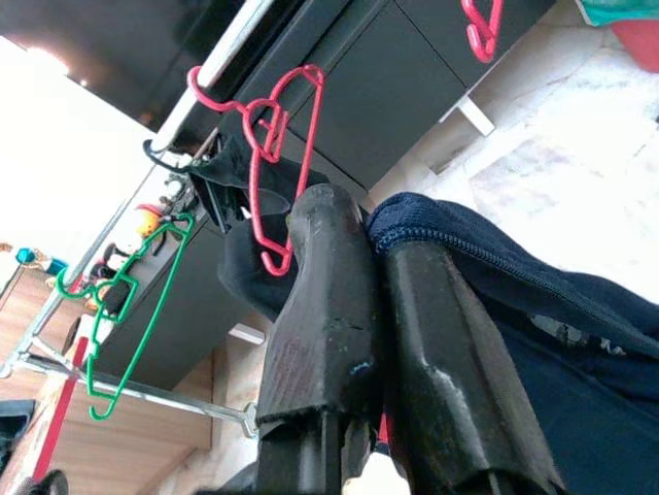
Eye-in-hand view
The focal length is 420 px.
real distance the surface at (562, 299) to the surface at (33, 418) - 1.120 metres
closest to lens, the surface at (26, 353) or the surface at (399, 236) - the surface at (399, 236)
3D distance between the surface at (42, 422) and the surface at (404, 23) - 1.053 metres
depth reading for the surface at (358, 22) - 0.824 metres
